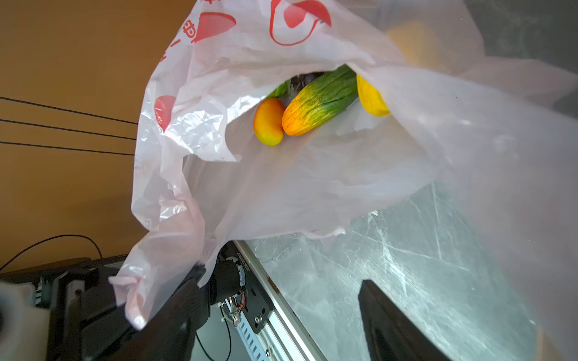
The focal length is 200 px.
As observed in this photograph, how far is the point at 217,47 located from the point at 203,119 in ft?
0.23

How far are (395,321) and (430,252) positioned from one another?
0.18m

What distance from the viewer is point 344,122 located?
0.885 ft

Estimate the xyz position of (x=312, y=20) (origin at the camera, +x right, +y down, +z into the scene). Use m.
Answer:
(0.018, -0.091, 0.126)

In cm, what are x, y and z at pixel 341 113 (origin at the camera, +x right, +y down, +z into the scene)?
(7.9, -7.8, 27.3)

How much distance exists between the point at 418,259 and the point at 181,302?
22.9 centimetres

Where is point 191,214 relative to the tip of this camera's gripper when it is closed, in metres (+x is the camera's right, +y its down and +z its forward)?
(-0.078, -0.020, 0.078)

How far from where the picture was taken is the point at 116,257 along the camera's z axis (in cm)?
57.6

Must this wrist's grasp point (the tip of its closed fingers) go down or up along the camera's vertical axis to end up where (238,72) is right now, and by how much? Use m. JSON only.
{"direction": "up", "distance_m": 0.110}

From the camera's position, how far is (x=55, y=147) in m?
0.39

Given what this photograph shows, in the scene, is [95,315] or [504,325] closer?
[95,315]

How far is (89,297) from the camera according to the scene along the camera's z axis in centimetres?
14.7

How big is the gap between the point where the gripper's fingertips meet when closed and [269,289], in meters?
0.30

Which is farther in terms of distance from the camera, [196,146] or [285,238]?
[285,238]

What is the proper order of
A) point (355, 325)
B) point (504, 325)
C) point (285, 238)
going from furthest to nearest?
point (285, 238) → point (355, 325) → point (504, 325)

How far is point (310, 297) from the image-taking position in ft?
0.99

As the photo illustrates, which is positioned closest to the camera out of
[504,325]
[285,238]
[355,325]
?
[504,325]

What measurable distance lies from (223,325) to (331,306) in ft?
0.95

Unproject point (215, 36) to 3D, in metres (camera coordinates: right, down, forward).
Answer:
(-0.056, -0.108, 0.168)

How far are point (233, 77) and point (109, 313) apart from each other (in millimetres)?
174

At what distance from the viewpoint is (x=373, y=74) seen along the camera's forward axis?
0.09 metres

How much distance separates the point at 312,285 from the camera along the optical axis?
30.0 cm

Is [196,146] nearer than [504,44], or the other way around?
[196,146]

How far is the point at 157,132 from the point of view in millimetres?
218

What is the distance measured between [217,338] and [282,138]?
0.45 meters

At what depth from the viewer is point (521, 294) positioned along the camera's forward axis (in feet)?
0.54

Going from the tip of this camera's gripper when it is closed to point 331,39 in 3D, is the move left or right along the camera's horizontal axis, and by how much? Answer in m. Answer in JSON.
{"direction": "right", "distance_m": 0.027}
